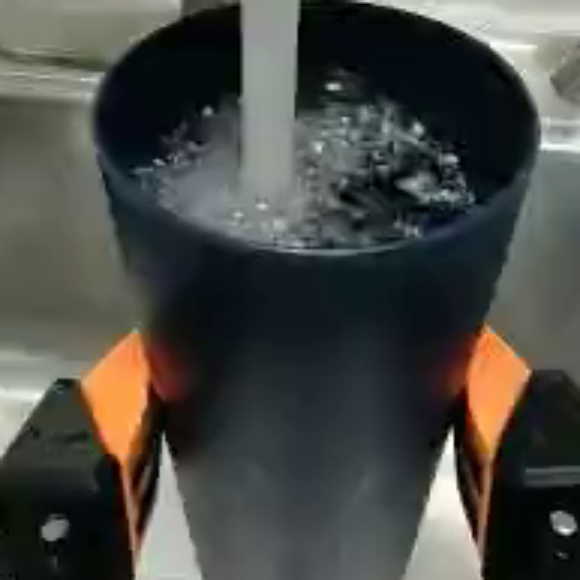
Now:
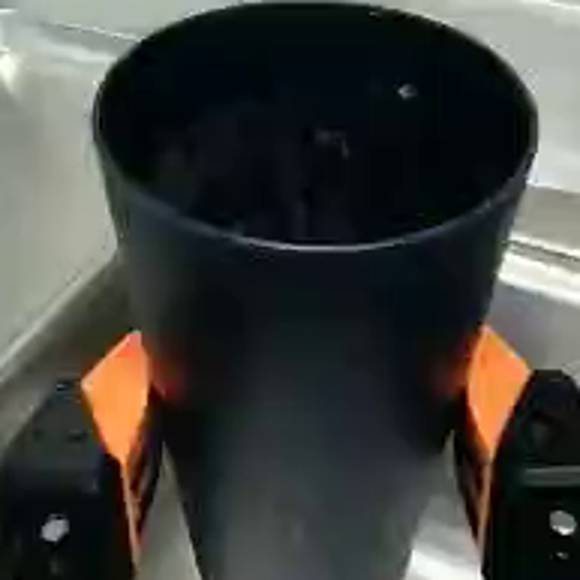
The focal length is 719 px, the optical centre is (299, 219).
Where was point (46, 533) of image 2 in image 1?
on the gripper
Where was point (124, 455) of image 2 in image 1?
on the gripper
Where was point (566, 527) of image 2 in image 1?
on the gripper
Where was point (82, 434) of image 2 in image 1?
on the gripper
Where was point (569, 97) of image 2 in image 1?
out of view
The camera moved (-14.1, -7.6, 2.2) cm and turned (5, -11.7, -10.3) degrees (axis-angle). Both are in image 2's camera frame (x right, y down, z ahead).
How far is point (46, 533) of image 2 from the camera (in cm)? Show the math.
Same point in image 1: it moves with the camera, so can't triangulate
Estimated depth ≈ 12.1 cm
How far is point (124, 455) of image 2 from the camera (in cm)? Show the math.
Same point in image 1: it moves with the camera, so can't triangulate
Estimated depth ≈ 13.8 cm
